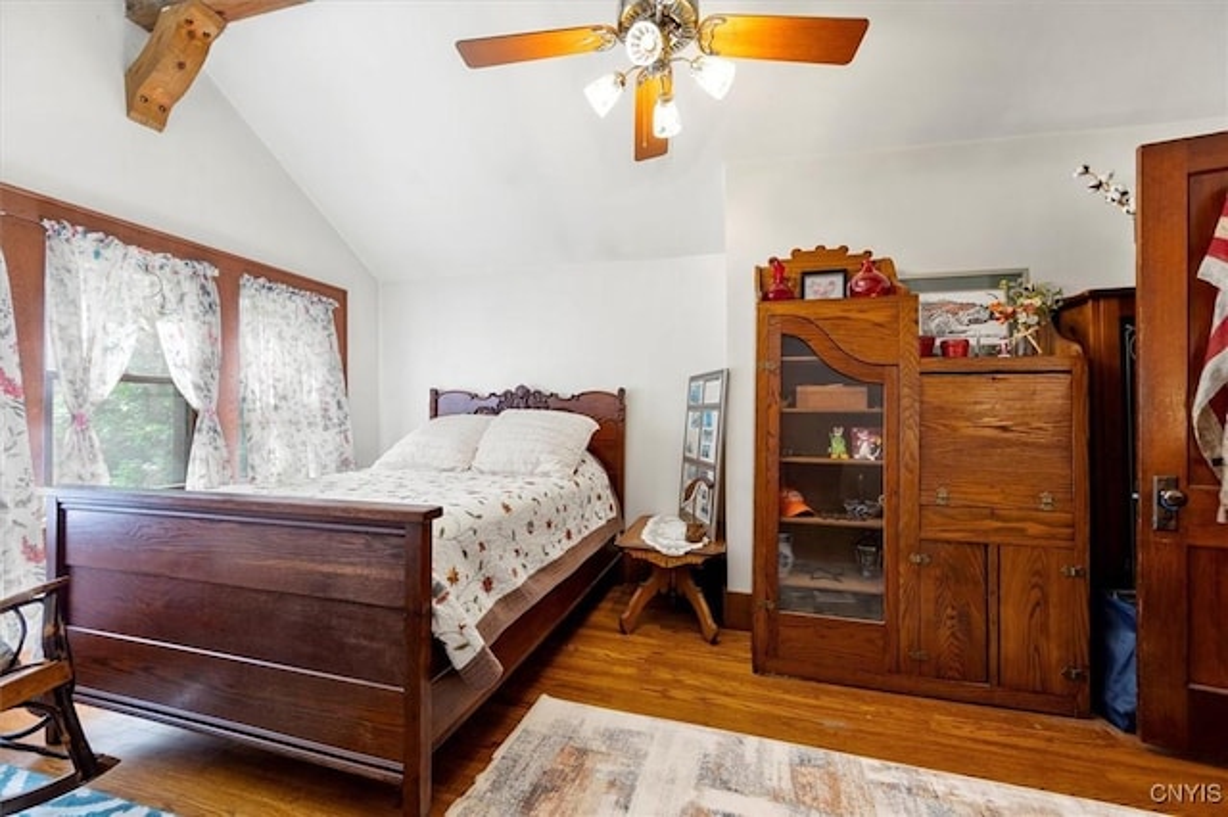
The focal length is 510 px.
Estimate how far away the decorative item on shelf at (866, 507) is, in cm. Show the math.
Opposite edges: (843, 507), (885, 503)
Physical span ≈ 18.2 cm
Span in pixels = √((885 - 843)² + (507 - 503)²) = 42 px
Depth = focal length × physical span / span in pixels = 510 × 18.2 / 42 = 221.0 cm
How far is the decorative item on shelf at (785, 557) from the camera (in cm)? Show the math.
Opposite edges: (784, 532), (786, 576)
Physical span ≈ 19.6 cm
Span in pixels = √((786 - 784)² + (576 - 532)²) = 44 px
Depth = focal length × physical span / span in pixels = 510 × 19.6 / 44 = 227.2 cm
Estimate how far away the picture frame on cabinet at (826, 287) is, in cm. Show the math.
Opposite edges: (801, 286), (846, 284)
Physical span ≈ 21.7 cm
Span in pixels = √((846 - 801)² + (286 - 284)²) = 45 px
Depth = focal length × physical span / span in pixels = 510 × 21.7 / 45 = 245.9 cm
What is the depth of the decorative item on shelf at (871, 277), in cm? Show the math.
Opposite edges: (848, 285), (895, 285)
Physical span ≈ 20.3 cm
Span in pixels = 895 - 848 = 47 px
Depth = focal length × physical span / span in pixels = 510 × 20.3 / 47 = 220.3 cm
